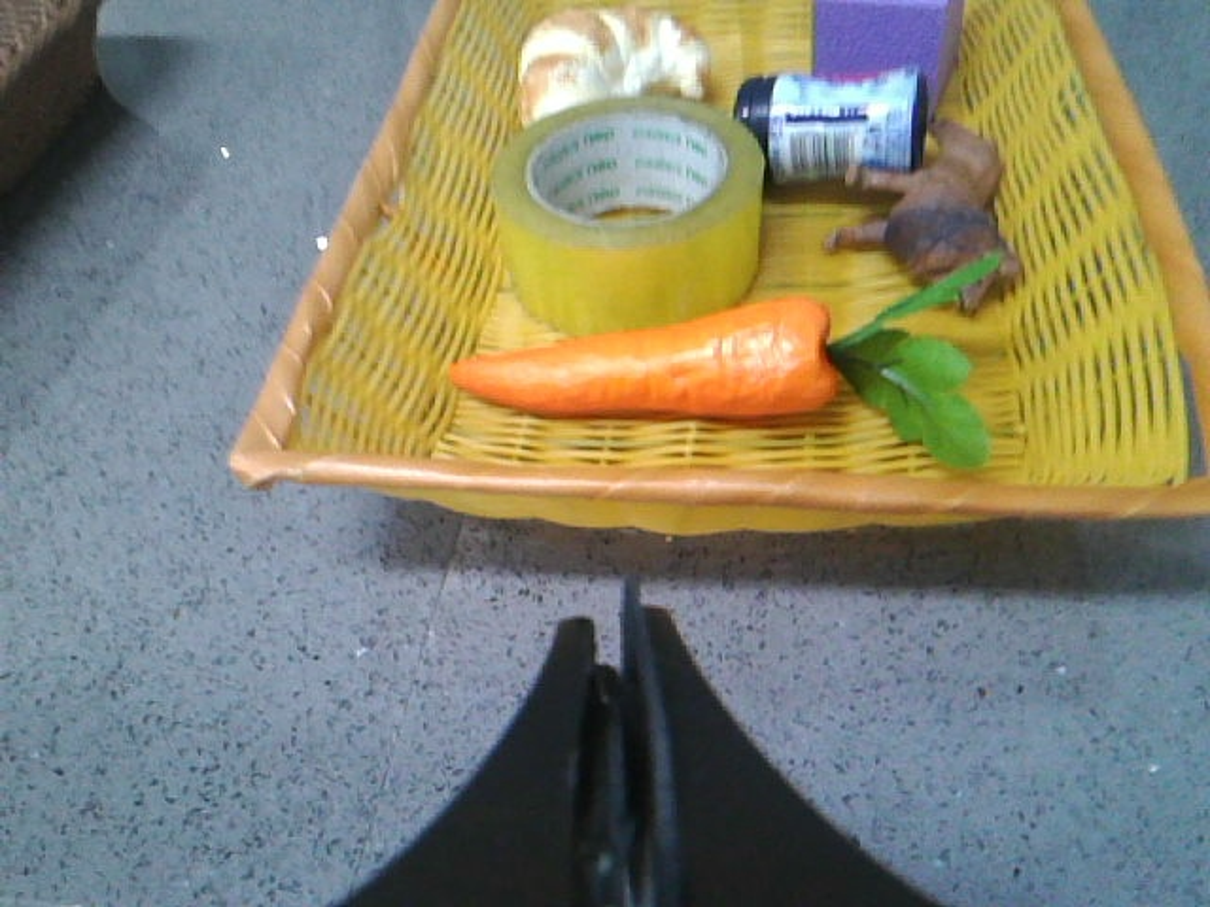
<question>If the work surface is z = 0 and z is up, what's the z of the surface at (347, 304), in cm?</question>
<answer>It's 6.0 cm up.</answer>
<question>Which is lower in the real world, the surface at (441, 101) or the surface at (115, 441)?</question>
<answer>The surface at (115, 441) is lower.</answer>
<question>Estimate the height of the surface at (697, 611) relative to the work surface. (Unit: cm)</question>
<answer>It's 0.0 cm up.</answer>
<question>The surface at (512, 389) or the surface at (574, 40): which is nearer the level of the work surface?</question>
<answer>The surface at (512, 389) is lower.</answer>
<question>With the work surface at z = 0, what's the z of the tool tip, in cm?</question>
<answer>The tips are 16.6 cm up.</answer>
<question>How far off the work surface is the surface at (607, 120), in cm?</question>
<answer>Its height is 5.3 cm.</answer>
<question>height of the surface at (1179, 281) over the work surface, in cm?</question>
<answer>Its height is 6.9 cm.</answer>
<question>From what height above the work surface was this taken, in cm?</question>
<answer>The camera is at 27.5 cm.</answer>
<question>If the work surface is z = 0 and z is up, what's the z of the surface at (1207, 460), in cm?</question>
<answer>It's 6.0 cm up.</answer>
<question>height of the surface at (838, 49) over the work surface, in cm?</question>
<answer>It's 5.0 cm up.</answer>
